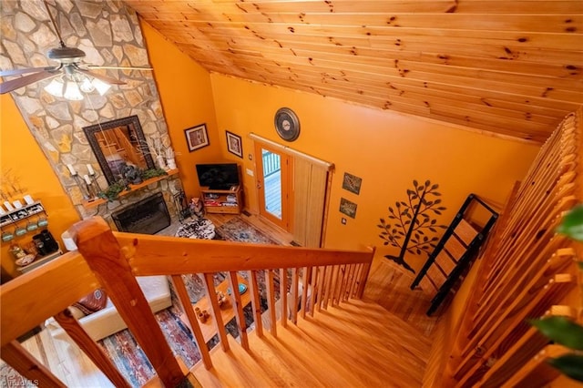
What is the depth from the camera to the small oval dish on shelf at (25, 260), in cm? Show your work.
Edge pixels: (16, 264), (35, 255)
Real size across the line of sight: about 29.3 cm
Size in the image = sqrt((35 - 16)^2 + (264 - 255)^2) = 21 px
Focal length: about 260 px
Depth = focal length * real size / size in the image = 260 * 29.3 / 21 = 362.8 cm
